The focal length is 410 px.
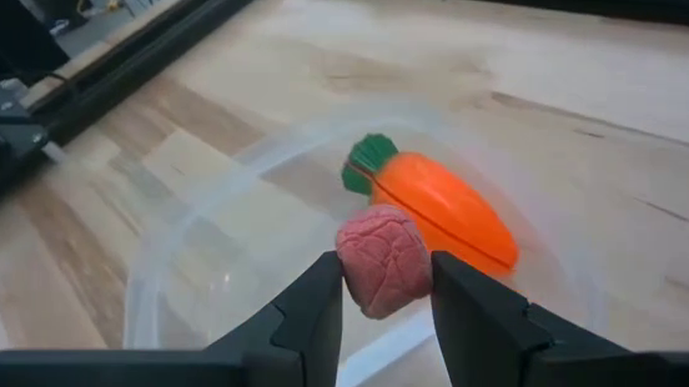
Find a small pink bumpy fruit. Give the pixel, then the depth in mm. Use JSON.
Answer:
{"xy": [382, 261], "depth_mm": 97}

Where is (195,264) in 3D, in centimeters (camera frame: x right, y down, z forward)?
(-8.9, 4.2, 24.4)

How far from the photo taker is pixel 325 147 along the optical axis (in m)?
0.275

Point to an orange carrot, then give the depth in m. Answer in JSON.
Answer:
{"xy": [439, 209], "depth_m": 0.173}

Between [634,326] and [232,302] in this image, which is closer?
[634,326]

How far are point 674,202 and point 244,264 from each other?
8.57 inches

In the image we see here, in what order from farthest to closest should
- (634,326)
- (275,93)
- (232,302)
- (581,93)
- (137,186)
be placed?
(275,93) > (137,186) > (581,93) > (232,302) > (634,326)

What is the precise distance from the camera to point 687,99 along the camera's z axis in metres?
0.216

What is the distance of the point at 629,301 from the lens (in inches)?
6.46

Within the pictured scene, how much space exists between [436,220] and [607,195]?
9.3cm

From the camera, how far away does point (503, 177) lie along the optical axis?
21.9cm

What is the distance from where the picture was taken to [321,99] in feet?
1.018

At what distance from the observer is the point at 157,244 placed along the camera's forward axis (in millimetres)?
264

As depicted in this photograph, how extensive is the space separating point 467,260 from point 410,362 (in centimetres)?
5.0

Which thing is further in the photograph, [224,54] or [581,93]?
[224,54]

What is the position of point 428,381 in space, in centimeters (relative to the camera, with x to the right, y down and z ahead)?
(3.4, 7.7, 16.5)

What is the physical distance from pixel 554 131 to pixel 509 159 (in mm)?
31

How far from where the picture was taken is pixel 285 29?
398mm

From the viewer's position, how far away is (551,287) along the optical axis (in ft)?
0.579
